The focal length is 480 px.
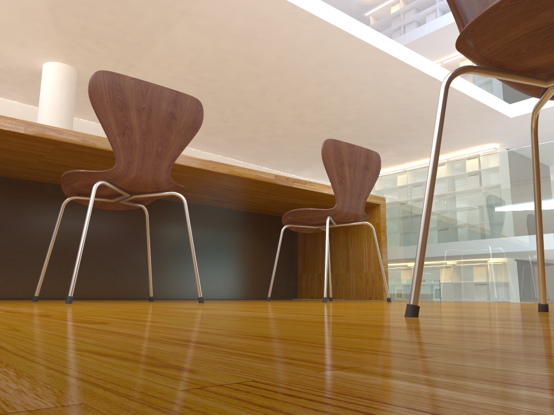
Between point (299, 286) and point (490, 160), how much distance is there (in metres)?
1.46

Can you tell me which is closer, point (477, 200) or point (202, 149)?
point (477, 200)

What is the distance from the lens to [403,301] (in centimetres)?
233

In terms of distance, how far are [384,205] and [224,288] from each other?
1082mm

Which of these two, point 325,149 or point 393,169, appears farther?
point 393,169

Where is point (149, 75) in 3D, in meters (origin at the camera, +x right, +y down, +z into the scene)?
(-1.77, -1.83, 6.65)

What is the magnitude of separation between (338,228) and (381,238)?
0.34 meters

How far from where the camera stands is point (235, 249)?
2998 millimetres

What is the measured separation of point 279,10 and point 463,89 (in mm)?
3048

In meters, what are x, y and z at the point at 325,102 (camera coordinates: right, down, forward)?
(0.75, -1.60, 7.34)

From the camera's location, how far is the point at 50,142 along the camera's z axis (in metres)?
1.71

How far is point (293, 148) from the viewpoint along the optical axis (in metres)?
9.35

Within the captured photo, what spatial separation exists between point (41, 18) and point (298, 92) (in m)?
3.43

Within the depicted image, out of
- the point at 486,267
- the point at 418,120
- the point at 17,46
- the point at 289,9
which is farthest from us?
the point at 418,120

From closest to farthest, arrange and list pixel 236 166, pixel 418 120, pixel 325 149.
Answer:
pixel 325 149 < pixel 236 166 < pixel 418 120

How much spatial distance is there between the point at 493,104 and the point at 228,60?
13.1ft

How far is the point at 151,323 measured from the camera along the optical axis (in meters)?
0.44

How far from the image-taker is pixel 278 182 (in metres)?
2.33

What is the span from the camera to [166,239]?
2.71m

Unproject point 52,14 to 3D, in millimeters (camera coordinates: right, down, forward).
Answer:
(-2452, -2115, 5245)

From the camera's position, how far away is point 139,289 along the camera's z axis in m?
2.57

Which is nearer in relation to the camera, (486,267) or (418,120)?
(486,267)

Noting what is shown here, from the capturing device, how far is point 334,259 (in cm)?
306
